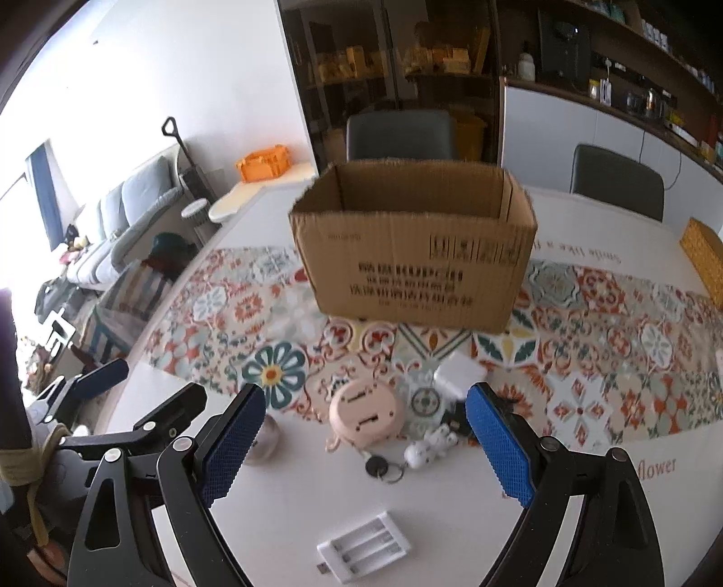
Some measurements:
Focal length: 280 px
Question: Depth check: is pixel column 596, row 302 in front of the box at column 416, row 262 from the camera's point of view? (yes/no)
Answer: No

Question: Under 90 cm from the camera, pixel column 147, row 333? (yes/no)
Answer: Yes

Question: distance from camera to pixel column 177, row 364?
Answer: 34.8 cm

